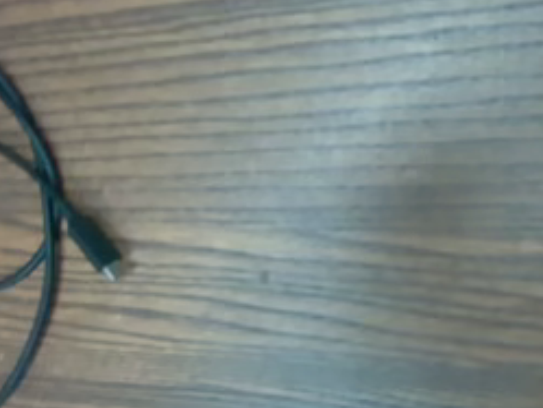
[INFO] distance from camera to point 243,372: 0.31 meters
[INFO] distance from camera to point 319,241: 0.30 meters
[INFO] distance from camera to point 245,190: 0.31 meters
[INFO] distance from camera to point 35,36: 0.32 meters
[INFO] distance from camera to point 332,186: 0.30 meters
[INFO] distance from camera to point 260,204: 0.31 meters
